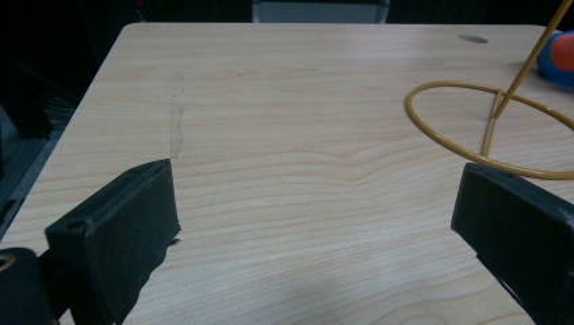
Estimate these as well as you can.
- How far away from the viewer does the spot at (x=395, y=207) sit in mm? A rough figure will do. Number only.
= 182
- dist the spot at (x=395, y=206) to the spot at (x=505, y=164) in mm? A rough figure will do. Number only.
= 106
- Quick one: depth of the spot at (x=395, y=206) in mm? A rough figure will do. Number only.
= 182
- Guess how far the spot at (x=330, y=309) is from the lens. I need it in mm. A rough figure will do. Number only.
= 131
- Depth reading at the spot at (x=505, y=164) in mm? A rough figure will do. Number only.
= 219
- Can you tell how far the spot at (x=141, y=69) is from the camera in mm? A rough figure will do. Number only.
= 315
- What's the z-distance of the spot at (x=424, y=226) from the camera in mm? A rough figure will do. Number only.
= 171
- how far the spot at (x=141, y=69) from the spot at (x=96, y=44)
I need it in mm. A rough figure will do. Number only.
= 1191
